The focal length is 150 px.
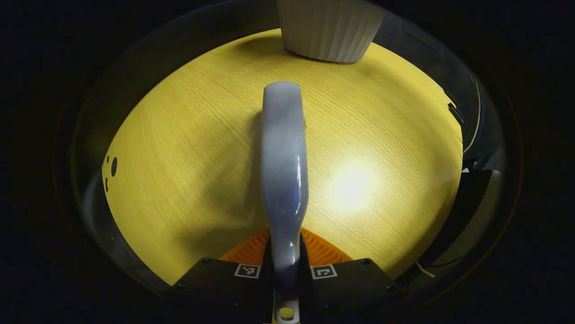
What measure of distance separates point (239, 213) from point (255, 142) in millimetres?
92

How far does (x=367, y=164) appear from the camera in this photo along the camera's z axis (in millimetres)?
161

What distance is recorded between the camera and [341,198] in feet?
0.495

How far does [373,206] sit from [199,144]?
0.237m

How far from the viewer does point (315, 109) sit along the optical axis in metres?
0.171

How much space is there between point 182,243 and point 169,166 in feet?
0.396

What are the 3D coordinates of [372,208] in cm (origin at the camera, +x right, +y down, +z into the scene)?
(10.7, 6.3, 15.0)

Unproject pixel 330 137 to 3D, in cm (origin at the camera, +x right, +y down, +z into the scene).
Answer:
(5.3, -3.6, 16.4)

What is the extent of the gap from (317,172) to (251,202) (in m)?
0.080

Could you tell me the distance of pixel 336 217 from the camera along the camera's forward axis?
0.480 ft

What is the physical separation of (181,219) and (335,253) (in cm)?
17.8

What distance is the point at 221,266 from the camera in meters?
0.059

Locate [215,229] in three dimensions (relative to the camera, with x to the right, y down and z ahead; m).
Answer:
(-0.082, 0.086, 0.136)

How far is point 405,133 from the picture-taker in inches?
6.95

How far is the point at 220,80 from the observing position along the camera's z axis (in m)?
0.172

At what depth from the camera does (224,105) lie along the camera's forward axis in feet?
0.542

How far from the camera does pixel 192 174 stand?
14.7cm

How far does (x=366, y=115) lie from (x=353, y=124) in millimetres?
35
